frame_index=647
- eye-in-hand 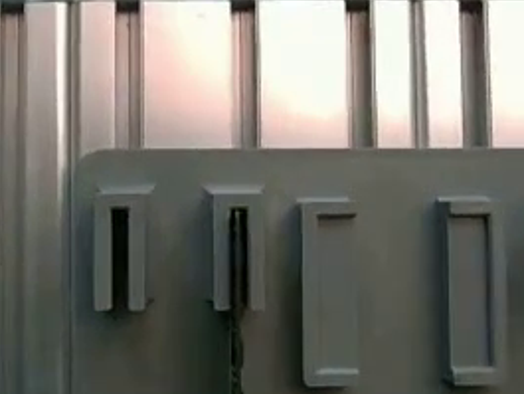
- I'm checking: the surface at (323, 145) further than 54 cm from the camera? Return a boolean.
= False
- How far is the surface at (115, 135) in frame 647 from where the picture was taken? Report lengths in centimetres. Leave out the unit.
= 26.2
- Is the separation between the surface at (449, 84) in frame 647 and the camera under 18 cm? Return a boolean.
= False
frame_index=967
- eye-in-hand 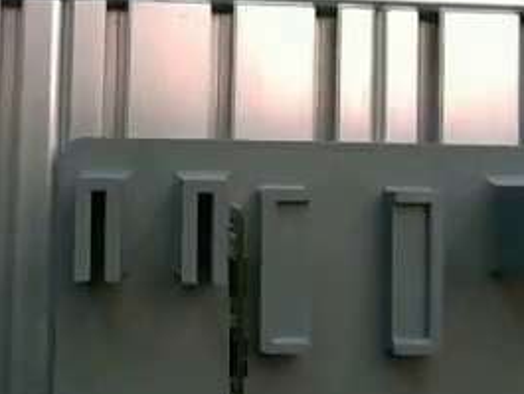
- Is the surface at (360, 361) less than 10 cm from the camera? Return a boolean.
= False
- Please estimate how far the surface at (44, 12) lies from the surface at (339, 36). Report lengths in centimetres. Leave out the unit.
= 11.1
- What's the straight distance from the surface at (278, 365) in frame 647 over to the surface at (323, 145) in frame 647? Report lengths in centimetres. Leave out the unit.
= 7.4
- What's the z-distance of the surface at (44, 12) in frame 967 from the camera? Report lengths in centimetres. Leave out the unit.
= 28.2
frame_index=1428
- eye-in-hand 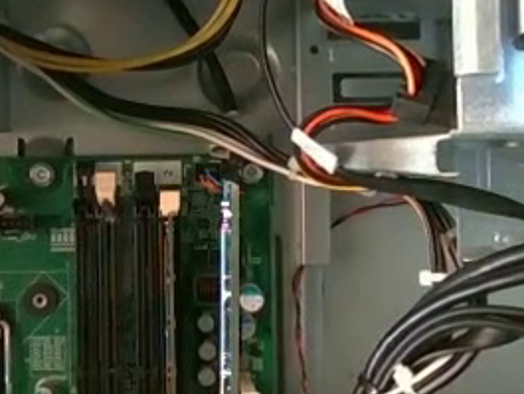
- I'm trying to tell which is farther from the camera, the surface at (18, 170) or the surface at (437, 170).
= surface at (18, 170)
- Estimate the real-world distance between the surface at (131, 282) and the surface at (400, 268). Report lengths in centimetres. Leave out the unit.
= 10.0
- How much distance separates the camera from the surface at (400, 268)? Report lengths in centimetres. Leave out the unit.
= 29.7
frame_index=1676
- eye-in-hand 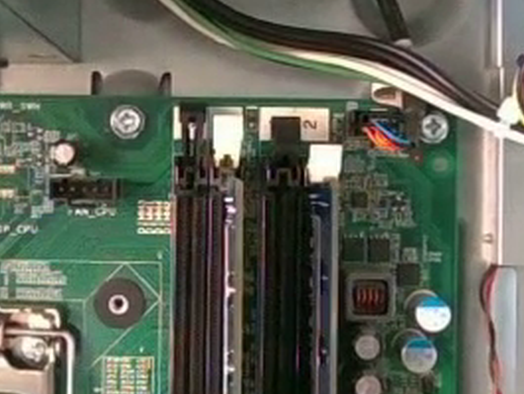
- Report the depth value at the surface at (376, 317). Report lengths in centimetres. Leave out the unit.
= 18.4
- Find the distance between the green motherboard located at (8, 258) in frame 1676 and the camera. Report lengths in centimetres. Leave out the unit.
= 18.3
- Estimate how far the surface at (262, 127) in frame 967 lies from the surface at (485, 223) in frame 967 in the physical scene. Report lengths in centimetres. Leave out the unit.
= 8.9
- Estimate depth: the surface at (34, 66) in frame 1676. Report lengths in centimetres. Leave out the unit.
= 18.9
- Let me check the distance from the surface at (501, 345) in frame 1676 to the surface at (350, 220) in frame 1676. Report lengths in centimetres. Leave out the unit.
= 5.2
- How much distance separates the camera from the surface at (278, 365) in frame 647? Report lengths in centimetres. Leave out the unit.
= 26.2
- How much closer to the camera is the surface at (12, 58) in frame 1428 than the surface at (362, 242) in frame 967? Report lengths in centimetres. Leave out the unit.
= 4.1
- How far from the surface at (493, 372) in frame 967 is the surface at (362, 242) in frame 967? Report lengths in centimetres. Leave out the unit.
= 6.8
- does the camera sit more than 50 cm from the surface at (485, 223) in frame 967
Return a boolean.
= False
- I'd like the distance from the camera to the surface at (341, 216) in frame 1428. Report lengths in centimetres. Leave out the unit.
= 29.1
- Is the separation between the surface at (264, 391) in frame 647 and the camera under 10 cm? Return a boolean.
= False
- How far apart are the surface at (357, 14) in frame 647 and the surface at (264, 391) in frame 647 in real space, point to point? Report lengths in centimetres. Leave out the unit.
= 13.2
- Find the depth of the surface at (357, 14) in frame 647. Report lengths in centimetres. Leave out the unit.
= 27.6
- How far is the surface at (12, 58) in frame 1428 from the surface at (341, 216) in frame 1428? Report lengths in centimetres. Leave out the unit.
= 12.9
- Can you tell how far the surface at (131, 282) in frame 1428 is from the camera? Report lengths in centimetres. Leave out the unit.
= 26.3
